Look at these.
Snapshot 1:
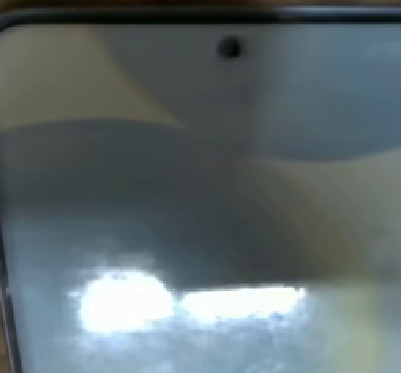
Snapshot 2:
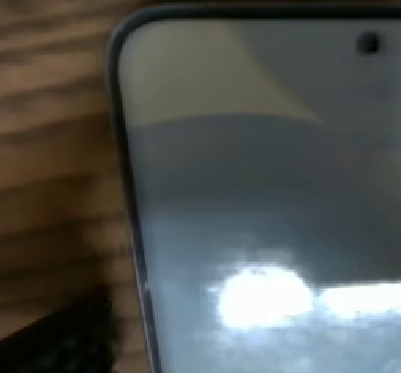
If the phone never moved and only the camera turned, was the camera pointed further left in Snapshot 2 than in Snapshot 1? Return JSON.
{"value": "yes"}
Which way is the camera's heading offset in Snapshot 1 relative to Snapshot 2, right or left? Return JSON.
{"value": "right"}
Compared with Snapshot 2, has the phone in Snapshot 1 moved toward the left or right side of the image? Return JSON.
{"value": "left"}
